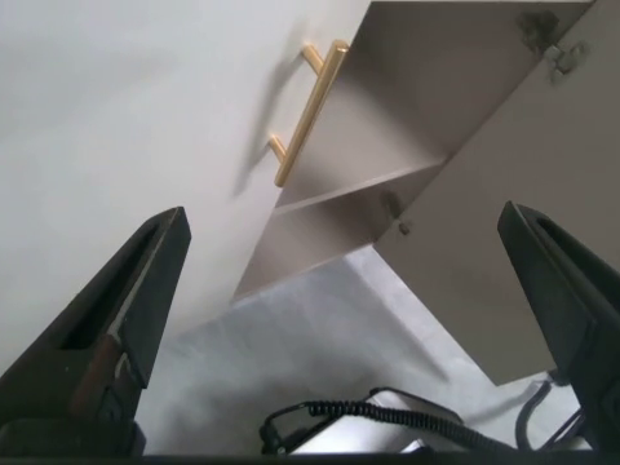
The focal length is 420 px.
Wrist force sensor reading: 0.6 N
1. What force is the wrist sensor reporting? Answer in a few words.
0.6 N
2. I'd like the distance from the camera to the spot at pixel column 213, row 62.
27.0 centimeters
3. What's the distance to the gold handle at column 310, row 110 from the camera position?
32.3 centimeters
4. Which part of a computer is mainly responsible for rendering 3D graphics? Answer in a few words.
The graphics processor (GPU)
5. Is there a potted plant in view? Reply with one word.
No
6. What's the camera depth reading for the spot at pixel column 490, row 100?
62.1 centimeters
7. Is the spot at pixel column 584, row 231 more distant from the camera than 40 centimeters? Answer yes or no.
yes
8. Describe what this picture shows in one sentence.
A gripper's two dark jaws are in front of a pale cabinet with one door open, with a coiled black cable near the bottom of the view.
